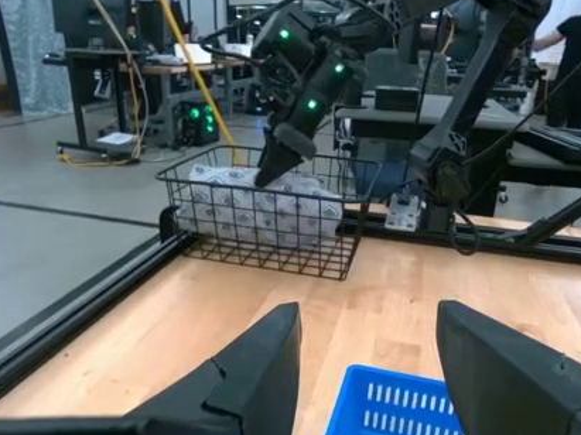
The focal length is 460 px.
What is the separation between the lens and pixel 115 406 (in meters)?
0.394

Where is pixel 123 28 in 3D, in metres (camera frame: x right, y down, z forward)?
(-1.381, -1.574, 3.995)

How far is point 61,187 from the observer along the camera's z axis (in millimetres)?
3499

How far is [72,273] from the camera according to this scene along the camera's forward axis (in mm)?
2313

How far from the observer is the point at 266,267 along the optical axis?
0.640 m

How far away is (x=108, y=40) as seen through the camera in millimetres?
3964

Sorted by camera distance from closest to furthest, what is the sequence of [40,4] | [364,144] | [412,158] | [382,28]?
[382,28], [412,158], [364,144], [40,4]

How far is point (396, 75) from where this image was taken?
1.162 metres

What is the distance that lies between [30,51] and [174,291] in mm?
5414

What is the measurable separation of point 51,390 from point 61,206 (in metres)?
3.010

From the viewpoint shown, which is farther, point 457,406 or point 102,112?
point 102,112

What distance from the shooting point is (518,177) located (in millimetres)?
1050

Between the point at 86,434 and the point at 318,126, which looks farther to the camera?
the point at 318,126

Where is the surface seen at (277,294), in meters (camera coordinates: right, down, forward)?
(-0.015, 0.096, 0.571)

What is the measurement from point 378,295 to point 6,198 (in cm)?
335.1

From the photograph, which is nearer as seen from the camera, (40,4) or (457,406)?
(457,406)

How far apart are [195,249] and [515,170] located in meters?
0.778

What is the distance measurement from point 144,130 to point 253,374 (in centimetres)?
494.0

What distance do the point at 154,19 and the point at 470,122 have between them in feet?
14.859

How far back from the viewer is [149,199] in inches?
129.99

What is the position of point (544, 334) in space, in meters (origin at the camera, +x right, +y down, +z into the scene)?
(0.292, 0.133, 0.495)

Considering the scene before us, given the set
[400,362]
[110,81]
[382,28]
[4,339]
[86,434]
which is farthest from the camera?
[110,81]

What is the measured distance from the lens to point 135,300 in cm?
55.5
